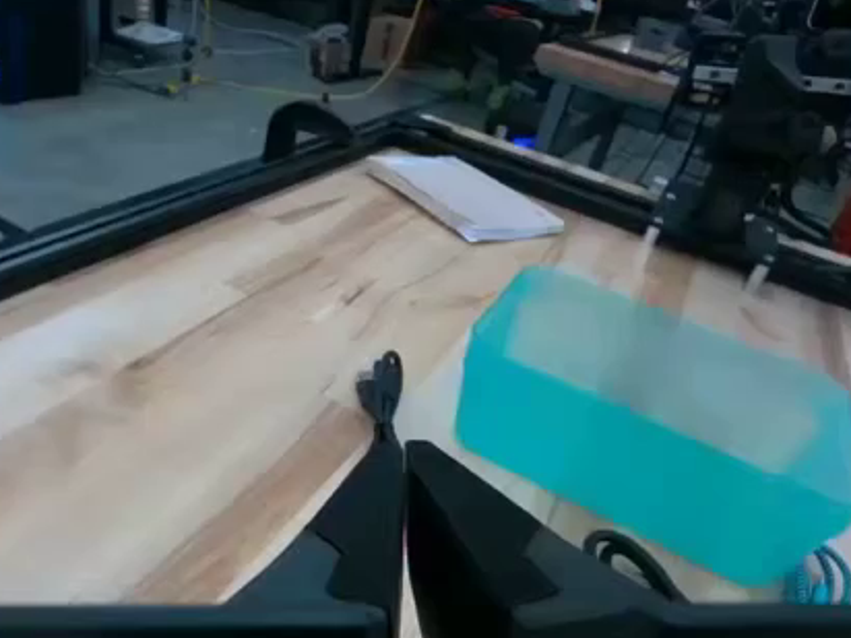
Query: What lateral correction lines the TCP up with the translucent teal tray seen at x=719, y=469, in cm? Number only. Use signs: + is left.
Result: -15.6
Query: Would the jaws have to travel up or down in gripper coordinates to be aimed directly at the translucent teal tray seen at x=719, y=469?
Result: down
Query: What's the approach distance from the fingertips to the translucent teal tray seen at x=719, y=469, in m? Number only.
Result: 0.161
